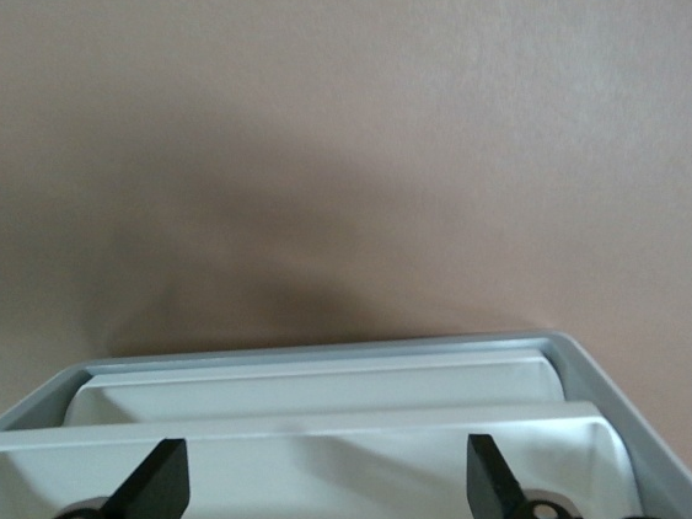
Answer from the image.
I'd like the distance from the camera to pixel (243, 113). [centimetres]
24.3
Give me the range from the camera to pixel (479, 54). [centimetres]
22.3
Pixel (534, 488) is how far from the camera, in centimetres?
18.1
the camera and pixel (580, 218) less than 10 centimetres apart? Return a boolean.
false
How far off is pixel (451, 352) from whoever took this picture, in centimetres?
25.3
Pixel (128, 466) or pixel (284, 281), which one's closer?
pixel (128, 466)
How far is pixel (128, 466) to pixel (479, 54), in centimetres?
23.8
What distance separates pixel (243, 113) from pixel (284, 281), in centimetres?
9.0
